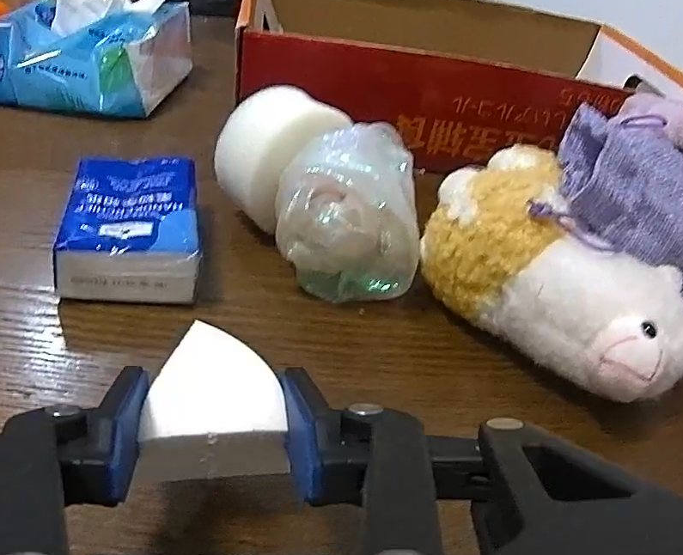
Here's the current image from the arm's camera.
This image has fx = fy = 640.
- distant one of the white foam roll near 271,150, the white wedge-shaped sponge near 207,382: the white foam roll
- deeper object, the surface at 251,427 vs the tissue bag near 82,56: the tissue bag near 82,56
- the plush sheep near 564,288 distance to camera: 0.22m
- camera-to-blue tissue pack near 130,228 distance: 0.22m
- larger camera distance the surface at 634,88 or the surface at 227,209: the surface at 634,88
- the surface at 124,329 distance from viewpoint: 0.22m
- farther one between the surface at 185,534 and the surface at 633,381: the surface at 633,381
